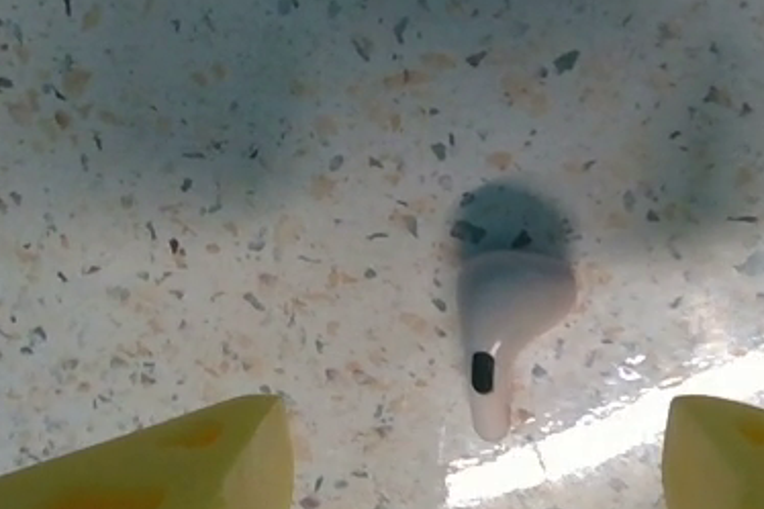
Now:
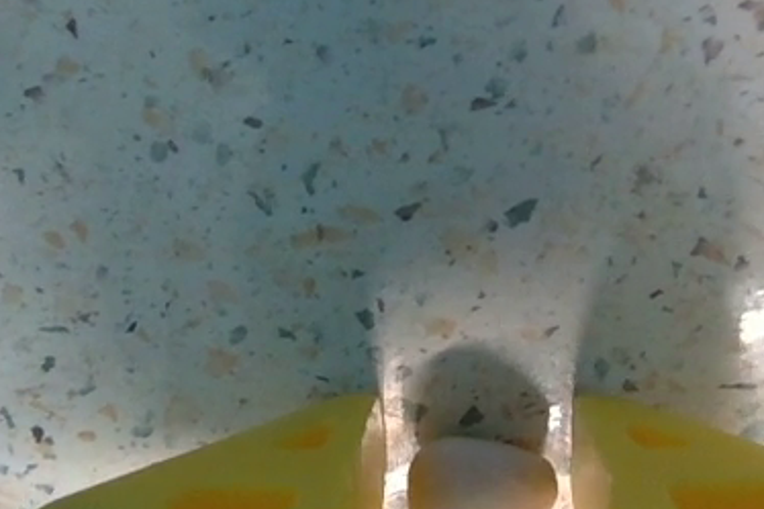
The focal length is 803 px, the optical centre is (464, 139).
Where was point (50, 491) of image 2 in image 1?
[180, 296]
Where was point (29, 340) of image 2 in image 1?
[173, 164]
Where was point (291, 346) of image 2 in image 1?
[378, 173]
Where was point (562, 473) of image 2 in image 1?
[595, 293]
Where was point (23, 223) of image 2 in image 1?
[176, 65]
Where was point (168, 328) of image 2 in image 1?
[282, 155]
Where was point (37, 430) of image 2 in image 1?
[174, 242]
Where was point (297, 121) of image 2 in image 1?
out of view
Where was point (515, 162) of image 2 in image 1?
[563, 19]
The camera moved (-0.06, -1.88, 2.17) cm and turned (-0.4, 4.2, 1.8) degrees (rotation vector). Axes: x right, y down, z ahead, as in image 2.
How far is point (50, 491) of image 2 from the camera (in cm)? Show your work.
Same point in image 1: (180, 296)
Lens distortion: small
Without the rotation = (180, 296) rotated by (0.4, -4.2, -1.8) degrees = (118, 305)
Shift in y = 305 - 491 = -186 px
Pixels from centre = 305 - 139 = 166 px
Depth = (focal length · move down - pixels from centre · move ahead) / shift = (803 · (-1.88) - 166 · 2.17) / (-186) = (-1509.64 - 360.22) / (-186) = -1869.86 / (-186) = 10.1 cm
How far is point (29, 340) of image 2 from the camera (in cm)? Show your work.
Same point in image 1: (173, 164)
Lens distortion: small
Without the rotation = (173, 164) rotated by (0.4, -4.2, -1.8) degrees = (105, 169)
Shift in y = 169 - 340 = -171 px
Pixels from centre = 169 - 139 = 30 px
Depth = (focal length · move down - pixels from centre · move ahead) / shift = (803 · (-1.88) - 30 · 2.17) / (-171) = (-1509.64 - 65.1) / (-171) = -1574.74 / (-171) = 9.2 cm
